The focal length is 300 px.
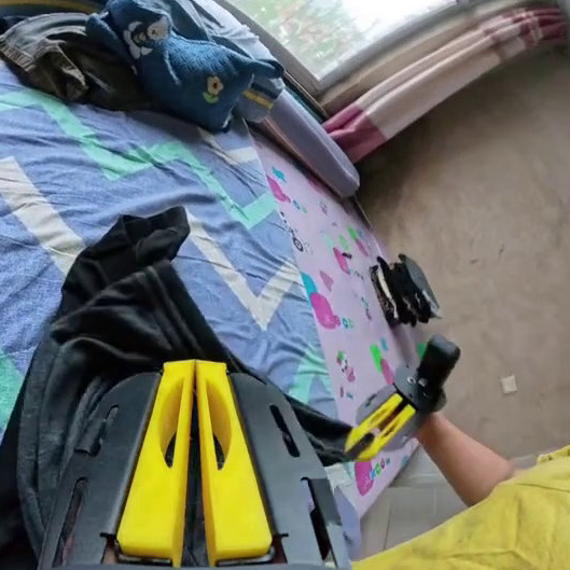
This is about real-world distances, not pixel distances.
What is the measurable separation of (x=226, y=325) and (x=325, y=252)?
71.0cm

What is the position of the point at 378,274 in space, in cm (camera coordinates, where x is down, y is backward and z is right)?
(-6.3, -141.9, 43.5)

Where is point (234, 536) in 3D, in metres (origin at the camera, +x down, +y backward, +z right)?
(0.054, -0.050, -0.008)

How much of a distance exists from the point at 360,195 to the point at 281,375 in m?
1.77

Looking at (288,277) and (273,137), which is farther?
(273,137)

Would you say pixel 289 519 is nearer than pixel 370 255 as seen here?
Yes

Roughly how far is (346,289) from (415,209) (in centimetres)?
100.8

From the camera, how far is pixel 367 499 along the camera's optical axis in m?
0.63

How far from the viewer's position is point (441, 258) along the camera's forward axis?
1.66m

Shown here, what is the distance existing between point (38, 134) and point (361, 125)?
62.94 inches

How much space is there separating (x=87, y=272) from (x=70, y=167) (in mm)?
183

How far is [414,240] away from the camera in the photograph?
1762 mm

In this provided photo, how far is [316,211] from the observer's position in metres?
1.22

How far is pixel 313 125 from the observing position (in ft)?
4.18

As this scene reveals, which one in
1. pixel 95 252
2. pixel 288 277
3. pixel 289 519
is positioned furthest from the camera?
pixel 288 277

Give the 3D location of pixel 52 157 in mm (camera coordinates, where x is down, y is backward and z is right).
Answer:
(-193, -317, -288)

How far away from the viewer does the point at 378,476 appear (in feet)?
2.39

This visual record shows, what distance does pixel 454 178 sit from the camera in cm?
164.2

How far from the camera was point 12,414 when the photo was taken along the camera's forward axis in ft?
0.51

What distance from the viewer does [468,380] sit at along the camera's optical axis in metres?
1.47

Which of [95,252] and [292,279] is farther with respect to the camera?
[292,279]

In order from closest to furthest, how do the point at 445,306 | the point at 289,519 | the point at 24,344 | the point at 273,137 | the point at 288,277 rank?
the point at 289,519, the point at 24,344, the point at 288,277, the point at 273,137, the point at 445,306

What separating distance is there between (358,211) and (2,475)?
78.86 inches
